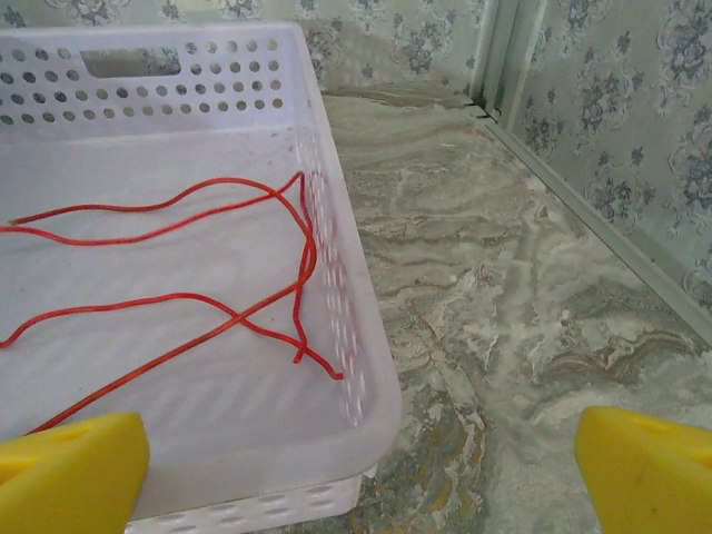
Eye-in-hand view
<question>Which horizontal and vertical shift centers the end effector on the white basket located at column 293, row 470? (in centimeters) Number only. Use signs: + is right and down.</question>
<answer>-1.6, 1.4</answer>
